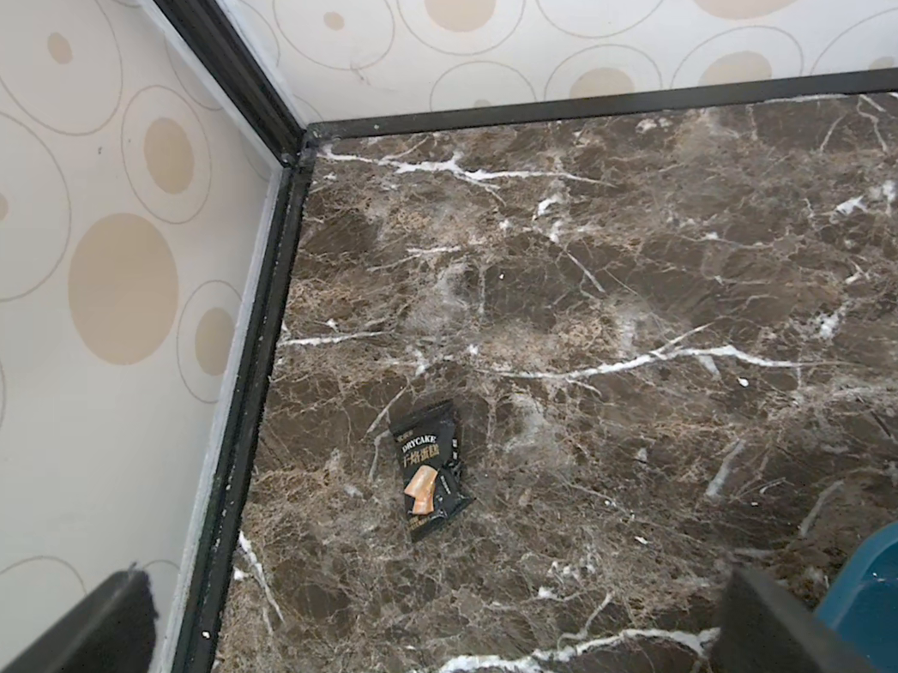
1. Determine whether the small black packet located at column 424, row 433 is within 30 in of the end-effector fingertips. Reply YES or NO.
YES
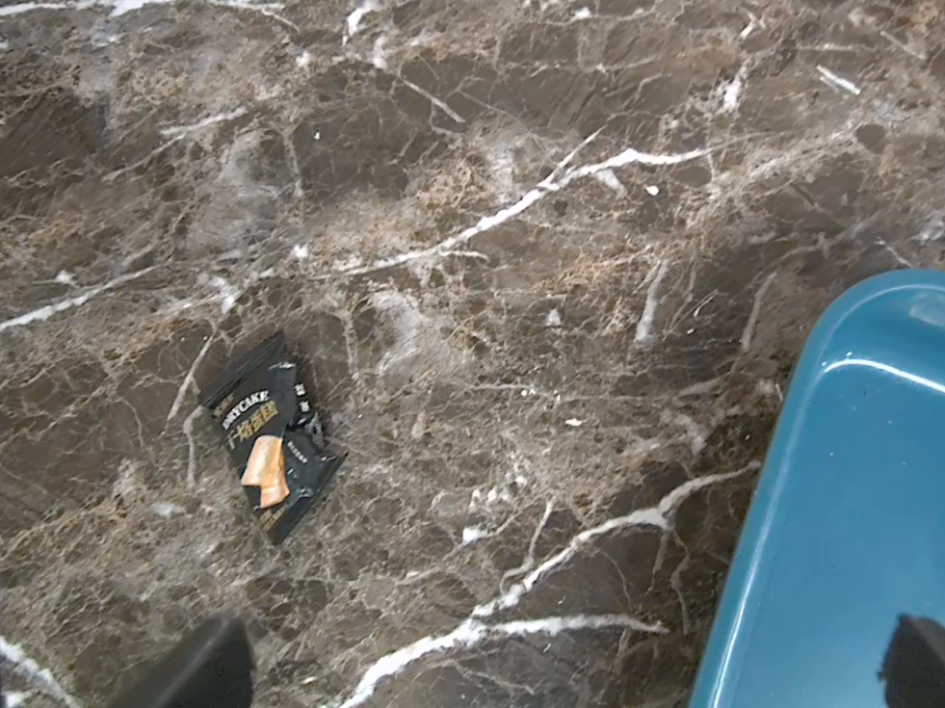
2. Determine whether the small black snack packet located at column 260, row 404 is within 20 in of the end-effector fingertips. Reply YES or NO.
YES
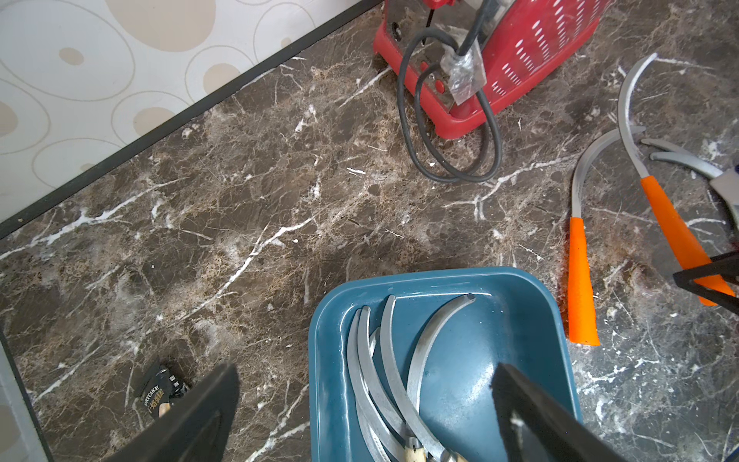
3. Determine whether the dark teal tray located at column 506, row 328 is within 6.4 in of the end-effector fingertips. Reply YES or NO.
NO
